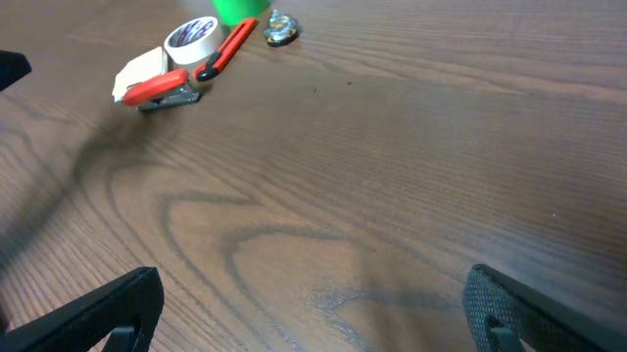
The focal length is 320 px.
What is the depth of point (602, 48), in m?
0.267
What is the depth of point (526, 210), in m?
0.203
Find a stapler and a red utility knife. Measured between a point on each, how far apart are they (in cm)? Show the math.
Stapler: pixel (164, 92), depth ≈ 39.5 cm
Red utility knife: pixel (210, 68), depth ≈ 42.6 cm
Offset in the image plane ≈ 6.2 cm
Depth offset = 42.6 − 39.5 = 3.1 cm
Distance = √(offset in the image plane² + depth offset²) = √(6.2² + 3.1²) = 6.9 cm
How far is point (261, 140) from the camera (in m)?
0.322
